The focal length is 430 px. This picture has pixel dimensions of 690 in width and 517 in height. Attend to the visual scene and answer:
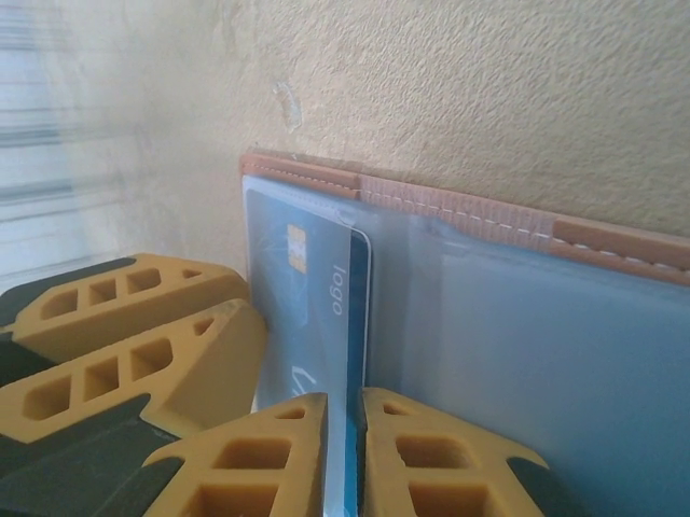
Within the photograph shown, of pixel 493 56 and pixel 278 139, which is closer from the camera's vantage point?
pixel 493 56

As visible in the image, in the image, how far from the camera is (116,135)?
27.3 cm

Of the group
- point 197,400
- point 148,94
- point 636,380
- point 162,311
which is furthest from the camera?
point 148,94

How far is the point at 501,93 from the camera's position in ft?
0.21

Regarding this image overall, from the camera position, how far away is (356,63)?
0.285ft

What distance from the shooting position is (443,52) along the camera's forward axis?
70 mm

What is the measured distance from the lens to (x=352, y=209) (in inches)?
3.52

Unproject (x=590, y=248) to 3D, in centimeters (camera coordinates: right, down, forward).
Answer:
(3.5, -0.1, 6.0)

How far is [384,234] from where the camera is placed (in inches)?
3.38

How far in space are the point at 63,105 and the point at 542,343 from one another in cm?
51.9

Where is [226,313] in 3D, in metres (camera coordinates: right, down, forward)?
(-0.032, 0.016, 0.117)

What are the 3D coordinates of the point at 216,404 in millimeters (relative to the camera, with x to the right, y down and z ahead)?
(-31, 37, 105)

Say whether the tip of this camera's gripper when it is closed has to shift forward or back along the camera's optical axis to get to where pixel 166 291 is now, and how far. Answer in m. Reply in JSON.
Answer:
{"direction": "forward", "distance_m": 0.033}

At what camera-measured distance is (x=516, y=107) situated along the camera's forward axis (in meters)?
0.06

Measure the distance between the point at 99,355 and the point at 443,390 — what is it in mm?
84

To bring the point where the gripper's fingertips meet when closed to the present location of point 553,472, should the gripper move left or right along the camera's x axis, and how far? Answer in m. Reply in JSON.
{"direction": "right", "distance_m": 0.035}

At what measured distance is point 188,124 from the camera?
0.17 meters

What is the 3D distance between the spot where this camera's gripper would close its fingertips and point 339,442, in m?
0.02

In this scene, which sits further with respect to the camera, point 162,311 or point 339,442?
point 162,311

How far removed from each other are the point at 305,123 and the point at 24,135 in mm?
620

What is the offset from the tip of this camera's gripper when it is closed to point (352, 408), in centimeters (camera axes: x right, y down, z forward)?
(0.2, 0.2, 0.6)

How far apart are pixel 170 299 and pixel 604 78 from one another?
11.9 centimetres

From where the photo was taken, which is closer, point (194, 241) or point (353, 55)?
point (353, 55)

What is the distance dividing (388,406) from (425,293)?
0.91 inches

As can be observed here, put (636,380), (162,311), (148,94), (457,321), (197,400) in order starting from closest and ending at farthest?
(636,380)
(457,321)
(197,400)
(162,311)
(148,94)

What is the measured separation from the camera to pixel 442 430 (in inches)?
2.84
